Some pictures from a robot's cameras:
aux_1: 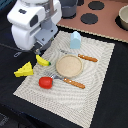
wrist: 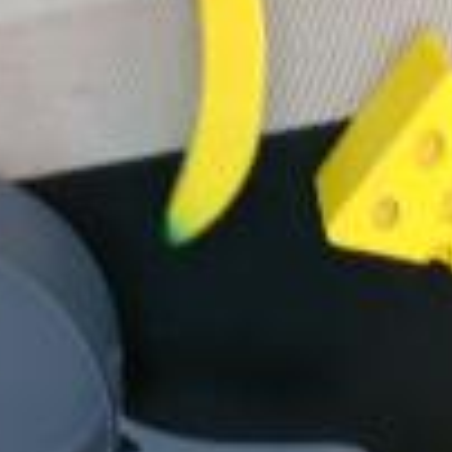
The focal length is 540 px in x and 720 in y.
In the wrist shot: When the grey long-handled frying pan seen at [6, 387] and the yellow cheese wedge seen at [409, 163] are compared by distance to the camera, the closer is the yellow cheese wedge.
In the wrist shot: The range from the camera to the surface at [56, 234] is 21.4 cm.
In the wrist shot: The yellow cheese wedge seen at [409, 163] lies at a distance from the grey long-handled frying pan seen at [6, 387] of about 19.3 cm.
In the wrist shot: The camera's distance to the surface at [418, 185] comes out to 19.6 cm.
